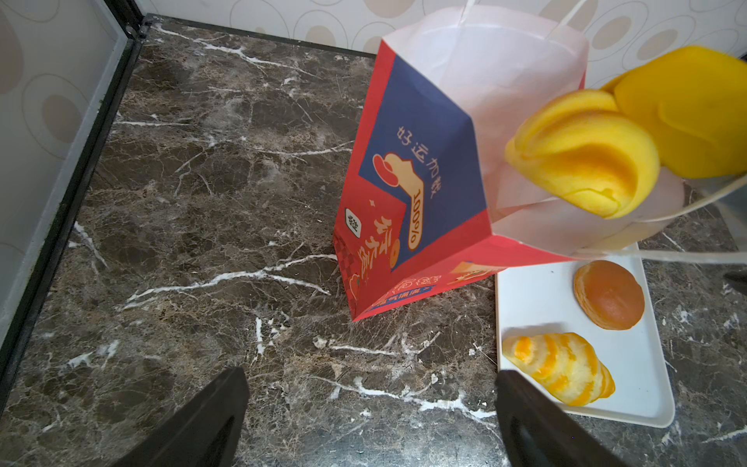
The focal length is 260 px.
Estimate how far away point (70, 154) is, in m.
0.37
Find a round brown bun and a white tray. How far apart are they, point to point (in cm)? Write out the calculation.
Round brown bun: pixel (608, 290), depth ≈ 37.4 cm
White tray: pixel (538, 307), depth ≈ 39.1 cm
Difference in the image plane ≈ 9.4 cm
Depth difference = 39.1 - 37.4 = 1.7 cm
Distance = sqrt(difference in the image plane^2 + depth difference^2) = sqrt(9.4^2 + 1.7^2) = 9.6 cm
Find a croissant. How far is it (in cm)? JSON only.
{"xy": [558, 359], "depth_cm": 32.7}
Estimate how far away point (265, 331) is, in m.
0.31
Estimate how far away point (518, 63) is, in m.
0.15
